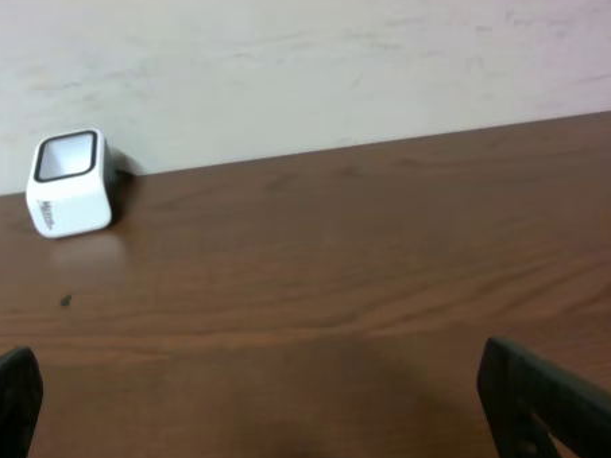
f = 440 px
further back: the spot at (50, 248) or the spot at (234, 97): the spot at (234, 97)
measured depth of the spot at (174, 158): 23.6 in
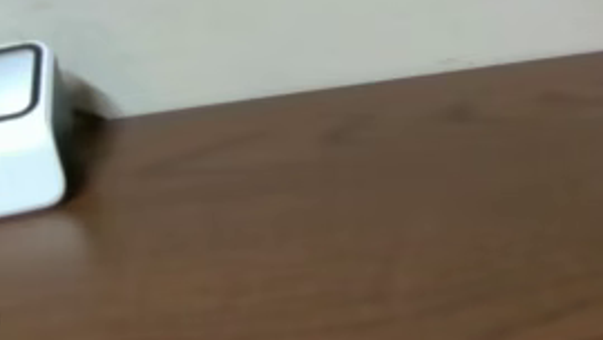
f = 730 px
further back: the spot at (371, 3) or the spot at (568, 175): the spot at (371, 3)
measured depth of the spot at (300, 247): 16.8 in
